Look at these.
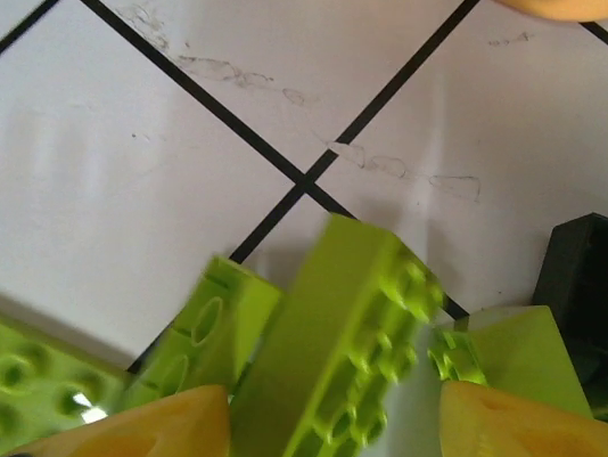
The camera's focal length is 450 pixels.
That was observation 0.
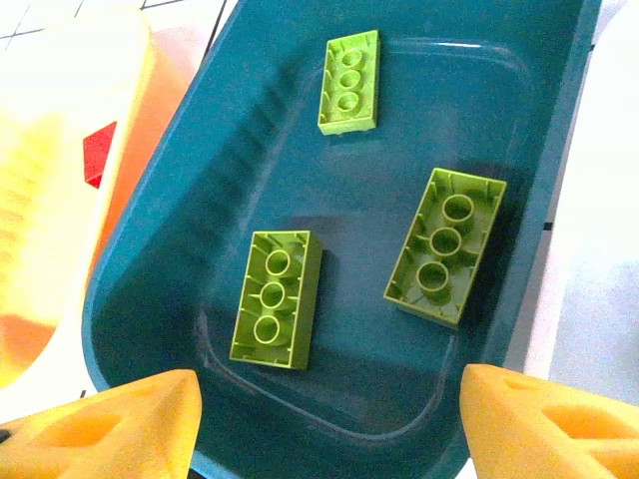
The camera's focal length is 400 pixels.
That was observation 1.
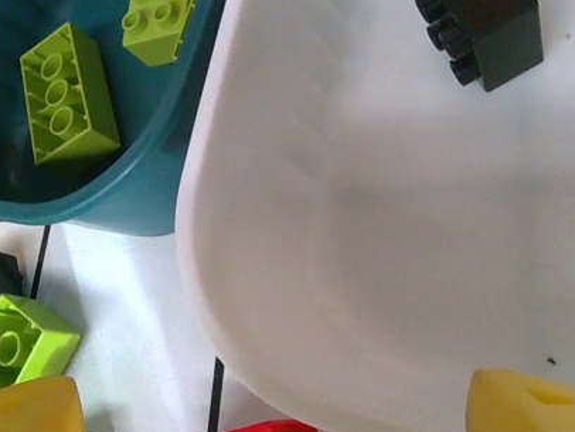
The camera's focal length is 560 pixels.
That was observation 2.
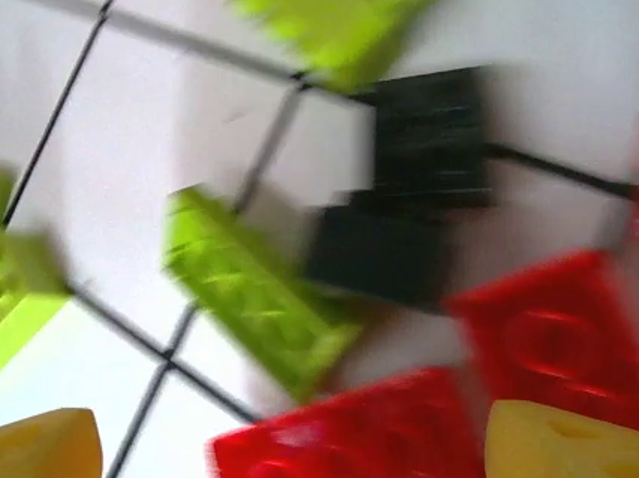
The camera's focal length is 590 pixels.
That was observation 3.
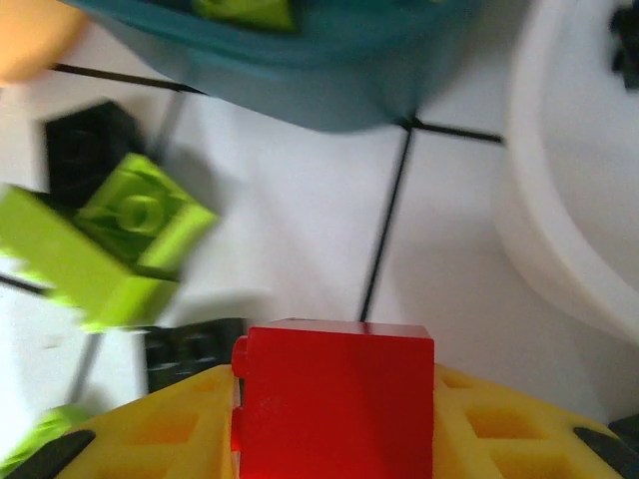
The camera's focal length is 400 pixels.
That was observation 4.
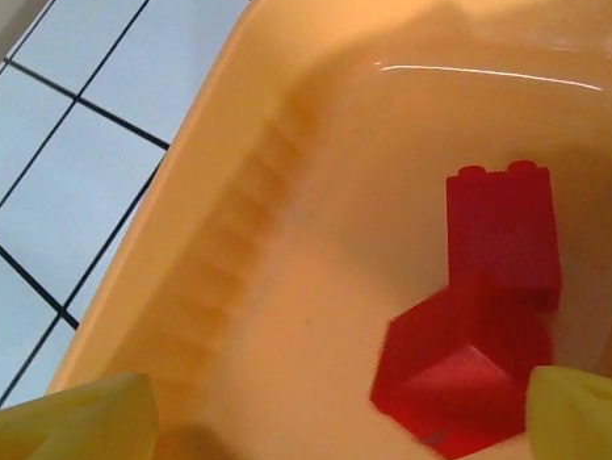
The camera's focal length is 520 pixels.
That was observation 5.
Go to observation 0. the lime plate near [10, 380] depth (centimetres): 11.6
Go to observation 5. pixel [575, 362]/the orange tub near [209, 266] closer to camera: pixel [575, 362]
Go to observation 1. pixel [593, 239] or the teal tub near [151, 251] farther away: teal tub near [151, 251]
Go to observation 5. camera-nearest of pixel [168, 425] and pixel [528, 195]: pixel [528, 195]
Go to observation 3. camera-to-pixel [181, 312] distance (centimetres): 19.1
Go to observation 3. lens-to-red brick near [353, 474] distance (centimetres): 14.2
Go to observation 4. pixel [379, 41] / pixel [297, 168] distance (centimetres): 7.4
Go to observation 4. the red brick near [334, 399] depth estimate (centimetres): 6.8
